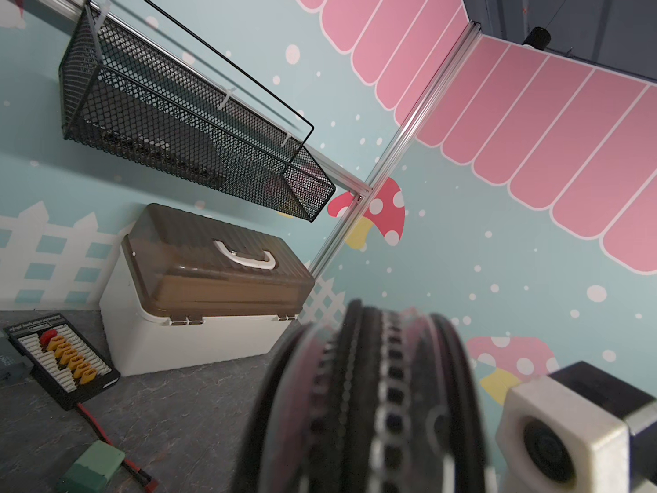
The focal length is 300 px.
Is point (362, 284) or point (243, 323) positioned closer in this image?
point (243, 323)

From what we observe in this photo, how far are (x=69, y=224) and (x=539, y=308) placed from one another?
0.88 metres

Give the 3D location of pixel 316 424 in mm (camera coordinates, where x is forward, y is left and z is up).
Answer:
(63, 2, -35)

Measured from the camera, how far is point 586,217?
22.32 inches

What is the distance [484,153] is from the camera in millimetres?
718

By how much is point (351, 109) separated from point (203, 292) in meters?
0.51

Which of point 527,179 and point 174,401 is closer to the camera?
point 174,401

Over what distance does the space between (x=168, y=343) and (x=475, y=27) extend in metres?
1.01

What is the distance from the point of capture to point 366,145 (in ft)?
2.68

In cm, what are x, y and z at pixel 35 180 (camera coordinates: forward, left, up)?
(45.9, 41.3, 8.8)

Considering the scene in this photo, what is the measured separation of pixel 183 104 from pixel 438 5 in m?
0.65

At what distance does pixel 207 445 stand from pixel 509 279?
2.158 ft

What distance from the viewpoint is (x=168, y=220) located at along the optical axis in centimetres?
51.5

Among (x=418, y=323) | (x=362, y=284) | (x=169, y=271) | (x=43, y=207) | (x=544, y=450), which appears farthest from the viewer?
(x=362, y=284)

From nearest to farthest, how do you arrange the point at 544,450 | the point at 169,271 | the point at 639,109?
the point at 544,450, the point at 169,271, the point at 639,109

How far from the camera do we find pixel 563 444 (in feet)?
0.32

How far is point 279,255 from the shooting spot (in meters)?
0.67

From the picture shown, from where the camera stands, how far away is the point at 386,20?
641 mm

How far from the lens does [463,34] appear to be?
2.584 feet

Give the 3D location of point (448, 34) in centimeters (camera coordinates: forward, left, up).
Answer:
(76.5, -32.8, 53.9)

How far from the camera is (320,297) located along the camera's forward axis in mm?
963

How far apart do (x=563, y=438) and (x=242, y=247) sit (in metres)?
0.56

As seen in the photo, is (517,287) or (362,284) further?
(362,284)
